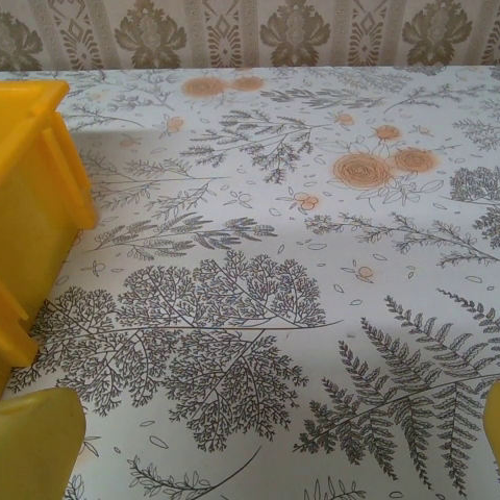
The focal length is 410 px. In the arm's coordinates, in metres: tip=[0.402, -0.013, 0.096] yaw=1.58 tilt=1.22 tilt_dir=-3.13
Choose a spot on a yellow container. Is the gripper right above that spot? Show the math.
Yellow container: pixel (17, 216)
Spot straight below the gripper: (287, 497)
Gap right in the image: about -0.117 m
Gap up in the image: about 0.097 m
Image right, in the arm's axes = (cos(yaw), sin(yaw)) = (cos(1.58), sin(1.58)) = (-0.009, 1.000)
Image up, in the arm's axes = (-sin(yaw), cos(yaw)) = (-1.000, -0.009)
Move = gap right * image right + gap up * image up = -0.117 * (-0.009, 1.000) + 0.097 * (-1.000, -0.009) = (-0.096, -0.118) m
Target = tip + move = (0.402, -0.013) + (-0.096, -0.118) = (0.306, -0.131) m
Distance to move = sqrt((-0.096)^2 + (-0.118)^2) = 0.152 m
Lined up (within 0.02 m)? 0.152 >= 0.02, so no
